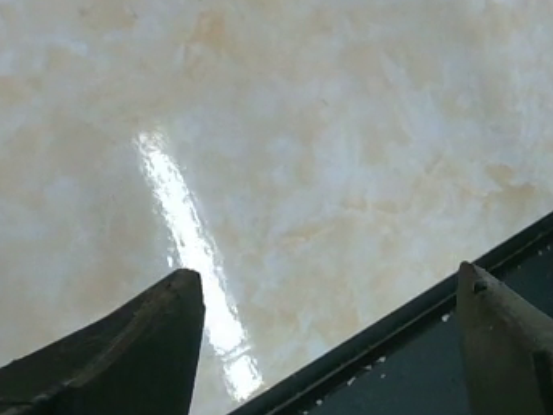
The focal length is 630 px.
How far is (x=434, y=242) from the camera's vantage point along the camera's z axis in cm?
37.9

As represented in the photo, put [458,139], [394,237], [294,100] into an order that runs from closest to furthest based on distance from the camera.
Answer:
1. [294,100]
2. [394,237]
3. [458,139]

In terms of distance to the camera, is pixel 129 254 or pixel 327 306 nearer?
pixel 129 254

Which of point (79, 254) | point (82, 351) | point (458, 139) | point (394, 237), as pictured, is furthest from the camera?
point (458, 139)

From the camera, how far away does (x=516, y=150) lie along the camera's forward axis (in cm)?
42.2

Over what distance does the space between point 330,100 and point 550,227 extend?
0.670ft

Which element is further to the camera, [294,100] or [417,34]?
[417,34]

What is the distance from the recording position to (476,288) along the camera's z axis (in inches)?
4.93

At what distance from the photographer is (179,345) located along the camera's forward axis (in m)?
0.13

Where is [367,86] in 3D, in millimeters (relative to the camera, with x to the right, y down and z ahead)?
(53, -70, 359)

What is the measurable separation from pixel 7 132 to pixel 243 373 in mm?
153

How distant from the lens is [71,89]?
0.28 m

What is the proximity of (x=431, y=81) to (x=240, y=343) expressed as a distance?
19.9cm

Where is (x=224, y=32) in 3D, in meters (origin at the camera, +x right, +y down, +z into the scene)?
(-0.026, -0.087, 0.315)

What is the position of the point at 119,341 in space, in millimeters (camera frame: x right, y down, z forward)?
(-24, 21, 99)

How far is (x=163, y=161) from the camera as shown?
0.30m

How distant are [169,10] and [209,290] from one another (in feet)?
0.44

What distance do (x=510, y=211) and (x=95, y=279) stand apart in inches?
10.84

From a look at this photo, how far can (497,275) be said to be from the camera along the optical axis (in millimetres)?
405

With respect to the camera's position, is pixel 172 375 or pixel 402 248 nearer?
pixel 172 375

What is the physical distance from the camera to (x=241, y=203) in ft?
1.03

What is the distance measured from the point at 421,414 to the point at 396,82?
19.5cm

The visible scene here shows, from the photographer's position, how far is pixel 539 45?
0.44 meters
